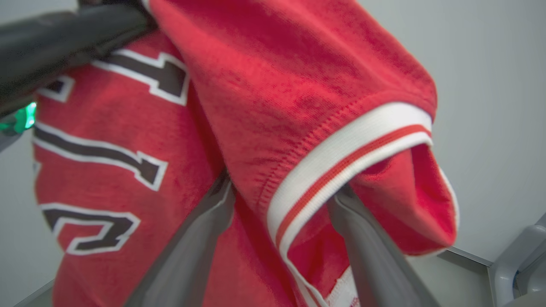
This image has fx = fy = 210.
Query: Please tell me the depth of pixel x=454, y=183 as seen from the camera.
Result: Roughly 49.6 cm.
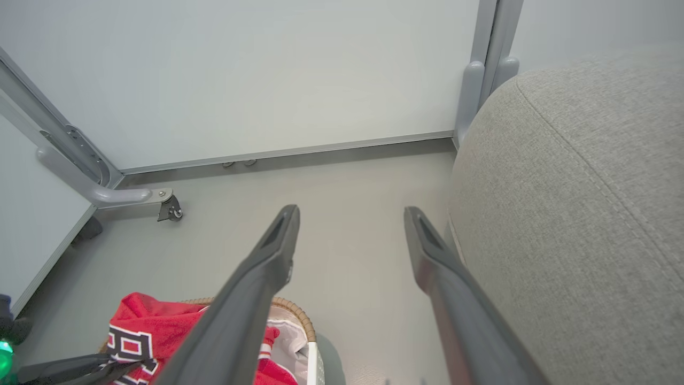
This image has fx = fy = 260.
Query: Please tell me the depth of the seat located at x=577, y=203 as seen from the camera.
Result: Roughly 18.2 cm.
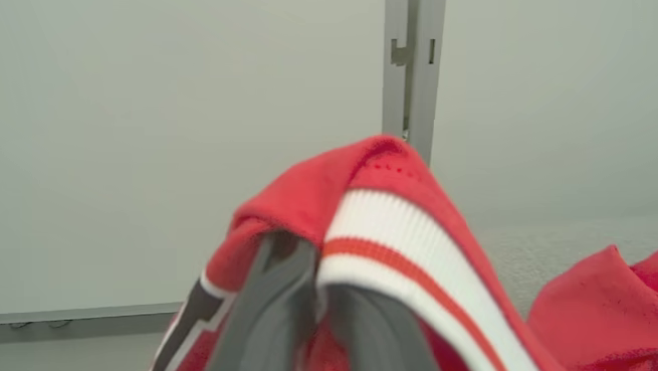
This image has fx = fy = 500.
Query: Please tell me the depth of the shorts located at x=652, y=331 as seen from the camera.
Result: Roughly 25.3 cm.
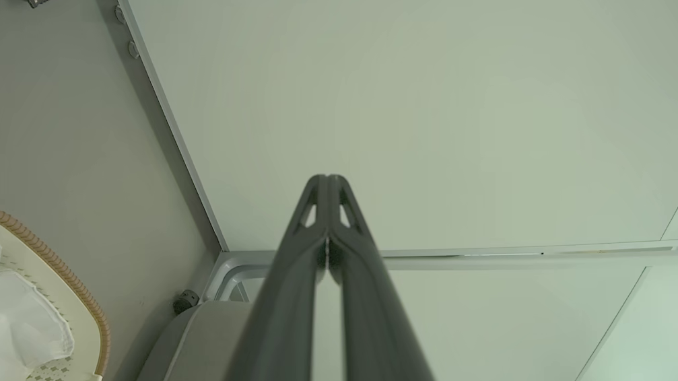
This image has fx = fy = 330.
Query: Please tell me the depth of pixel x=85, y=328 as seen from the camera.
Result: Roughly 40.8 cm.
